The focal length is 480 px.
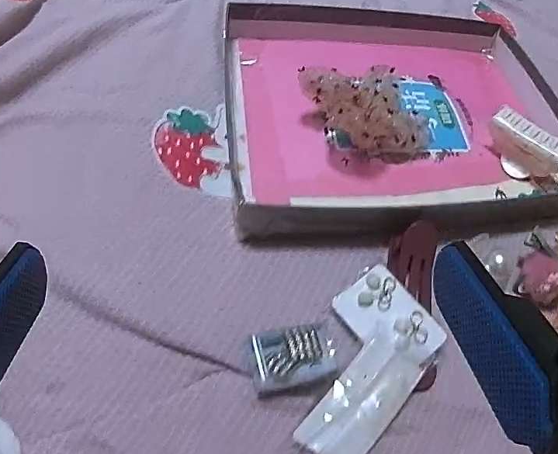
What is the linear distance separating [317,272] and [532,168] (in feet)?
0.678

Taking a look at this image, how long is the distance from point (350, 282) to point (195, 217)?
108 millimetres

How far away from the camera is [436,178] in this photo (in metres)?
0.358

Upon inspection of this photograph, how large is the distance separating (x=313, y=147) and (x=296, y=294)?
123mm

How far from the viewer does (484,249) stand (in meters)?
0.326

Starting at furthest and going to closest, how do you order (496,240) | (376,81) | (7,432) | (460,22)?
(460,22), (376,81), (496,240), (7,432)

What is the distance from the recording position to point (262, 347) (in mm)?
252

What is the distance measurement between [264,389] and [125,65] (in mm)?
281

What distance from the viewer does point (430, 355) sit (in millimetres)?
265

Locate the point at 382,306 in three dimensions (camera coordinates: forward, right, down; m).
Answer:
(0.279, 0.061, 0.048)

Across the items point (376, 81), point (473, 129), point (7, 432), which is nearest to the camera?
point (7, 432)

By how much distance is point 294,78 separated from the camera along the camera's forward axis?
0.400 meters

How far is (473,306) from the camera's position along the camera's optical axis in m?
0.098

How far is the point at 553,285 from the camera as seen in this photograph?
0.938 feet

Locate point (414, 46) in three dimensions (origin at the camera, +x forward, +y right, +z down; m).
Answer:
(0.455, 0.143, -0.180)

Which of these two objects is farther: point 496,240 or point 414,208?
point 496,240

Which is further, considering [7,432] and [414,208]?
[414,208]

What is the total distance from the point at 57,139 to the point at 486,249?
0.324m

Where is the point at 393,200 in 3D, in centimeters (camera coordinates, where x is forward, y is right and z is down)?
(34.1, 8.3, -1.7)

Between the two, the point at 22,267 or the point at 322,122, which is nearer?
the point at 22,267

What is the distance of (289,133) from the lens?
36.5 cm

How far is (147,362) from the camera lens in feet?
0.823

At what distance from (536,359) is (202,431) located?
199mm
